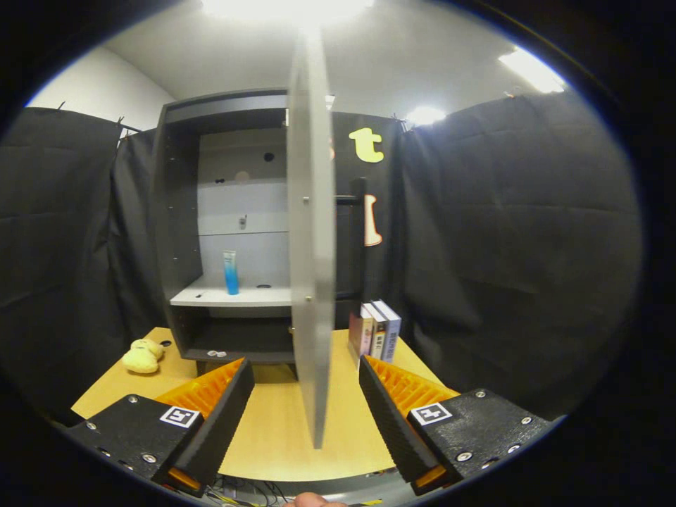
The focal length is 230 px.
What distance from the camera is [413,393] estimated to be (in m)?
0.09

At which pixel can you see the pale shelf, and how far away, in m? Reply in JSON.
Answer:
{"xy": [224, 299], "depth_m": 0.518}

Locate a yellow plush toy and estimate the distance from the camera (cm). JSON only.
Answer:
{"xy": [143, 356], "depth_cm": 48.6}

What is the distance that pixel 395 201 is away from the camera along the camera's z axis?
116.0 centimetres

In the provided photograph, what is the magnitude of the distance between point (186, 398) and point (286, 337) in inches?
25.58

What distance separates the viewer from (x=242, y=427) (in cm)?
37.9

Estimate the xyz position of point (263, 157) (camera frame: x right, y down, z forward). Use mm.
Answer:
(-256, -402, 736)

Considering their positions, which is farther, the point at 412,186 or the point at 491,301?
the point at 412,186

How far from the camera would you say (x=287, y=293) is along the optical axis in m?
0.59

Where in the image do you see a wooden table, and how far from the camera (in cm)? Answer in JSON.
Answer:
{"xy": [275, 429], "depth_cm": 39.1}

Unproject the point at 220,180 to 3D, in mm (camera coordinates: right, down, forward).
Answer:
(-409, -304, 706)

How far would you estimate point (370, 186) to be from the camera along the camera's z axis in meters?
1.14

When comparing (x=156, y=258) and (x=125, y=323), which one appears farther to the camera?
(x=125, y=323)

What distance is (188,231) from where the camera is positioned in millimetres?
632

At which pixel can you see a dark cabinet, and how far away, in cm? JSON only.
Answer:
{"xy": [178, 232], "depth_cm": 56.4}

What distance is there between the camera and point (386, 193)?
1.15 m

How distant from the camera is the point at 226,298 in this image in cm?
52.5

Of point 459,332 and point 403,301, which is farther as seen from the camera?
point 403,301

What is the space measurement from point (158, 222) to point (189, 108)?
14.78 inches

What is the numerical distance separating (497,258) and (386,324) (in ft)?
1.97

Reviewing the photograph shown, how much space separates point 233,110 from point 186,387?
25.85 inches
